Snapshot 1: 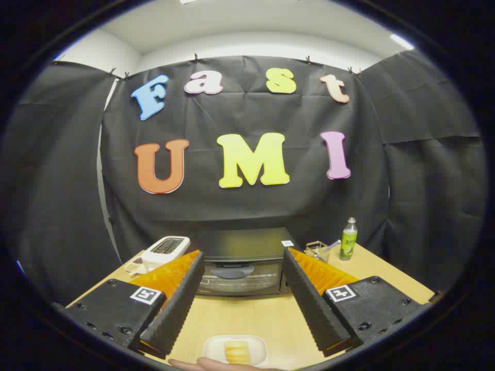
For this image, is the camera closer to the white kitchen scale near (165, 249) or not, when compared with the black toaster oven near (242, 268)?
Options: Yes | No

No

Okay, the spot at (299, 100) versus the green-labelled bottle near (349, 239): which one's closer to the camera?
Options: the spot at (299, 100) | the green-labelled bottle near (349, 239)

the green-labelled bottle near (349, 239)

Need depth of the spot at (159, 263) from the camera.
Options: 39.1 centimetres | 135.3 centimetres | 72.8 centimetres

39.1 centimetres

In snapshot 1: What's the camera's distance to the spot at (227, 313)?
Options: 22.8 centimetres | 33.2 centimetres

33.2 centimetres

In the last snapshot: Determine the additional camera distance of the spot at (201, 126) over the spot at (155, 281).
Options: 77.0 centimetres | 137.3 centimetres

77.0 centimetres

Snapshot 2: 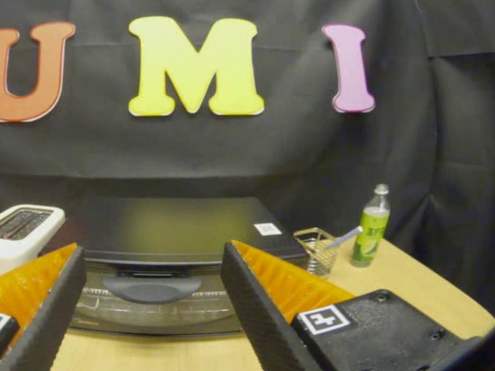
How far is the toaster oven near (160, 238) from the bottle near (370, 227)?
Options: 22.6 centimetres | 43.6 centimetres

43.6 centimetres

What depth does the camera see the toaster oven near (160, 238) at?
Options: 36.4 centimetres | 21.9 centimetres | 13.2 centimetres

36.4 centimetres

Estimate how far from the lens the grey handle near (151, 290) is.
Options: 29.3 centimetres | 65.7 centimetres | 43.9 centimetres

29.3 centimetres

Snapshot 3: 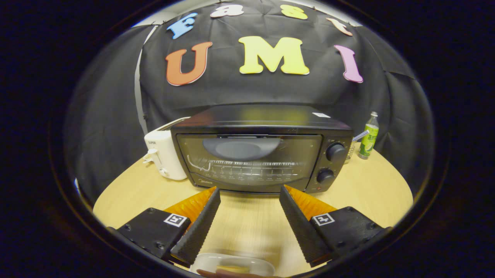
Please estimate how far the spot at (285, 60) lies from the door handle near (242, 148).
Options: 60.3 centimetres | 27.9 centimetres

60.3 centimetres

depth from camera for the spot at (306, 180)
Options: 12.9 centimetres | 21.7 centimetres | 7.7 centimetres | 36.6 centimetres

21.7 centimetres

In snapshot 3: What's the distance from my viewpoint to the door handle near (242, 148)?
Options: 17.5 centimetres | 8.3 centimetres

17.5 centimetres

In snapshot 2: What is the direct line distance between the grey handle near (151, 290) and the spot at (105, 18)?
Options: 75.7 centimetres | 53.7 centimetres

75.7 centimetres

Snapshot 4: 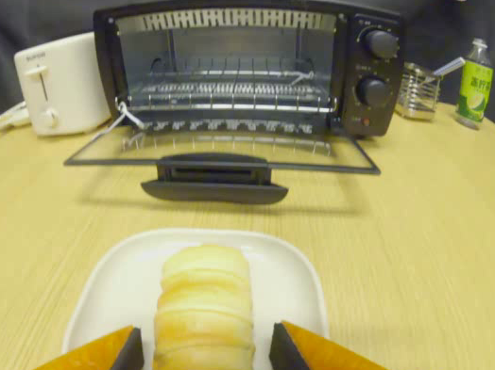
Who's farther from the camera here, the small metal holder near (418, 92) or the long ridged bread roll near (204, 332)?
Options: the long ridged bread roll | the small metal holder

the small metal holder

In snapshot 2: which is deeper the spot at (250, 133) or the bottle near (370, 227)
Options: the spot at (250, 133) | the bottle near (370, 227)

the spot at (250, 133)

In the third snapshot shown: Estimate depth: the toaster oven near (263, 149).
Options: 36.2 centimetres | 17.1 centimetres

17.1 centimetres

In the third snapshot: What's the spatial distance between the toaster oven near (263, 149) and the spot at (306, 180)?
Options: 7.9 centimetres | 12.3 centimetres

12.3 centimetres

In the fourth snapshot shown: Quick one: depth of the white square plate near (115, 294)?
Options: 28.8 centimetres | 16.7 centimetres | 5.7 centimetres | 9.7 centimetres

16.7 centimetres

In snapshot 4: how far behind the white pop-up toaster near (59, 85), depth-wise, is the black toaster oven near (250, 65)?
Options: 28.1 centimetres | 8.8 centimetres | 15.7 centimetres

15.7 centimetres

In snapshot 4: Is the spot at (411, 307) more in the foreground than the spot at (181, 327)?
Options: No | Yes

No

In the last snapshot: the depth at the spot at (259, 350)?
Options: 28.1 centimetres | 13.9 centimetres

13.9 centimetres

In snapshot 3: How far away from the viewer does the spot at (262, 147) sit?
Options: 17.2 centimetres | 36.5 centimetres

17.2 centimetres

